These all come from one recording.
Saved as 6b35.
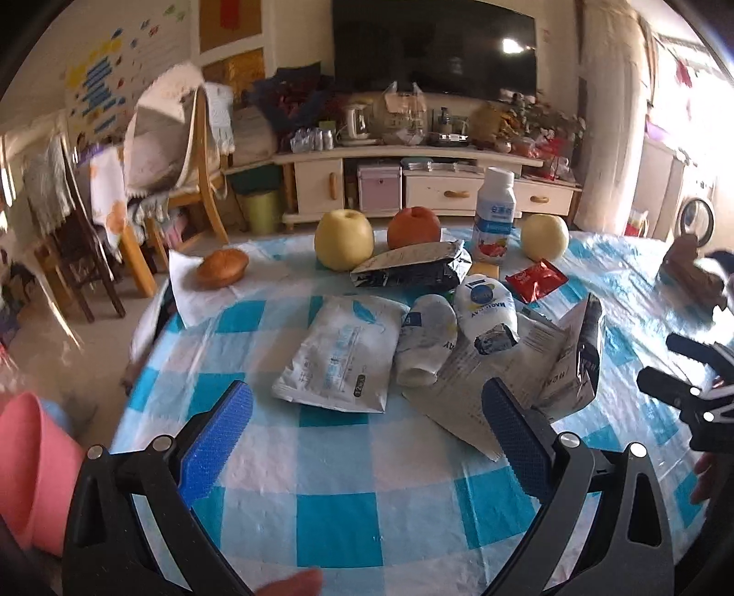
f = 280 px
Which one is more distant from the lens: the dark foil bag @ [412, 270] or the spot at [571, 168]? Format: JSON {"result": "spot at [571, 168]"}
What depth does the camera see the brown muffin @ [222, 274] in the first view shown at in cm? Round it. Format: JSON {"result_cm": 34}
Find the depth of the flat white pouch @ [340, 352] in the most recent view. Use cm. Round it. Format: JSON {"result_cm": 24}
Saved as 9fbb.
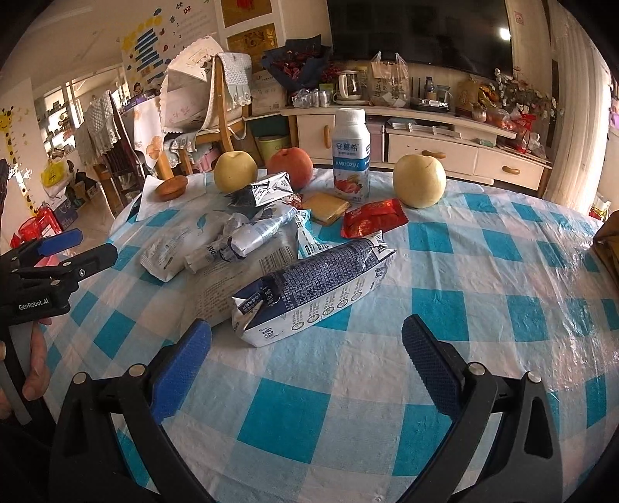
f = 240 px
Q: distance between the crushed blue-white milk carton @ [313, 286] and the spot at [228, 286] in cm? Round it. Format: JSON {"result_cm": 9}
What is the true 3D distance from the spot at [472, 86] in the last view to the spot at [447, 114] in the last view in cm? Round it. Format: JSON {"result_cm": 32}
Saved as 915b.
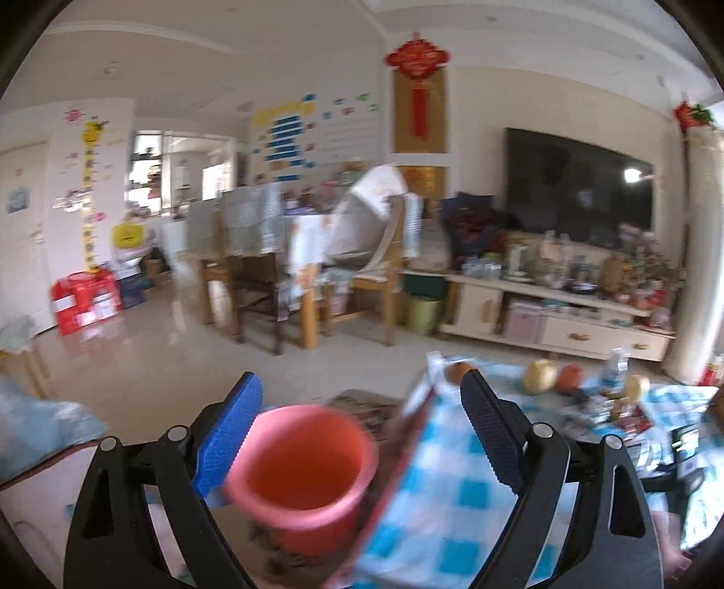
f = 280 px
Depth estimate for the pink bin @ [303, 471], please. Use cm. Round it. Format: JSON {"result_cm": 41}
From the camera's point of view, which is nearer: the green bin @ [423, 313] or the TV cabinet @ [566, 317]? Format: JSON {"result": "TV cabinet"}
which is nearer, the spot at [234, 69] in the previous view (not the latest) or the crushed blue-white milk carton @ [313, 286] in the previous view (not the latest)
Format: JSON {"result": "crushed blue-white milk carton @ [313, 286] in the previous view (not the latest)"}
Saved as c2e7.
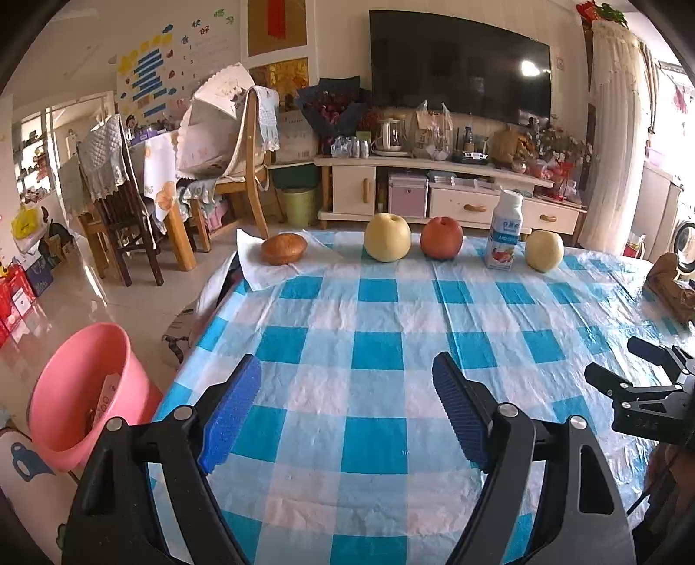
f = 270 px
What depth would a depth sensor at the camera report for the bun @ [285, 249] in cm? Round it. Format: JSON {"result_cm": 42}
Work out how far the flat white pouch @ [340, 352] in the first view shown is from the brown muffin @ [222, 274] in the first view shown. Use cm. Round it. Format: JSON {"result_cm": 21}
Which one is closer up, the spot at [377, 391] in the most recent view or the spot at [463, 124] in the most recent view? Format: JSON {"result": "spot at [377, 391] in the most recent view"}
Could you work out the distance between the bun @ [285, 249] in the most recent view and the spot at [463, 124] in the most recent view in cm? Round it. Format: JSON {"result_cm": 154}
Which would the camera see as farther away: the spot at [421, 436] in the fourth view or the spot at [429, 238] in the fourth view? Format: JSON {"result": "spot at [429, 238] in the fourth view"}
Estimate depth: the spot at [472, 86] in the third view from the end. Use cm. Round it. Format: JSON {"result_cm": 90}
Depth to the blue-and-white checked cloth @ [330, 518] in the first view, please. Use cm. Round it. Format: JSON {"result_cm": 15}
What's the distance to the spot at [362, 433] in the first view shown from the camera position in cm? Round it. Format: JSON {"result_cm": 20}
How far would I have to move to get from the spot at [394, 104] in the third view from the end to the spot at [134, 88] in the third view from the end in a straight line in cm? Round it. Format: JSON {"result_cm": 266}
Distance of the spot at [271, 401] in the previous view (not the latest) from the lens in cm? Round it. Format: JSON {"result_cm": 116}
